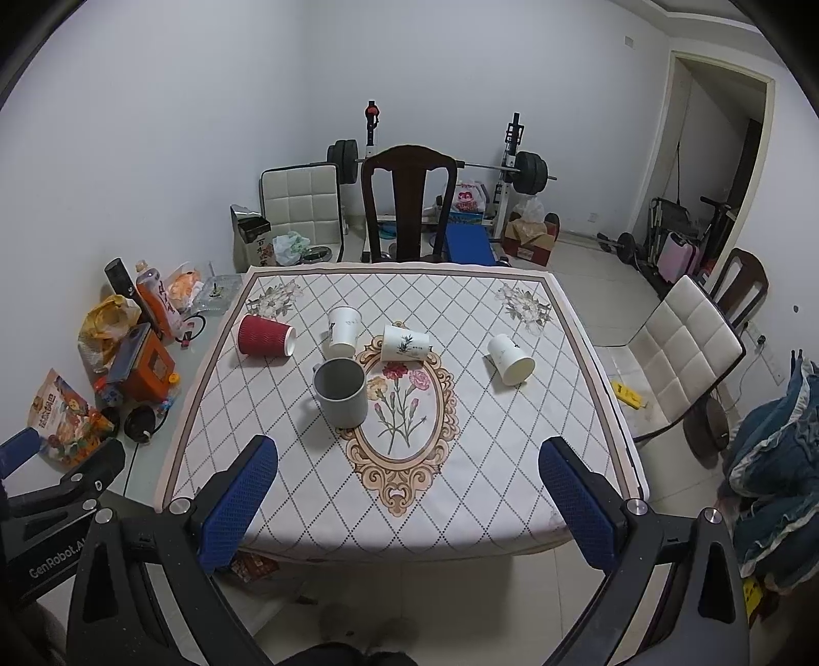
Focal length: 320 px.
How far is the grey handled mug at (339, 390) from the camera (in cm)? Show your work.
True span: about 11.9 cm
Edges: (337, 357), (342, 428)
Span in the image = sqrt((342 - 337)^2 + (428 - 357)^2) = 71 px
Distance = focal length * true span / span in the image = 320 * 11.9 / 71 = 53.6 cm
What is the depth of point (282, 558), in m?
0.44
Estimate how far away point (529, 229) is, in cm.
203.9
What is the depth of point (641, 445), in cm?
111.5
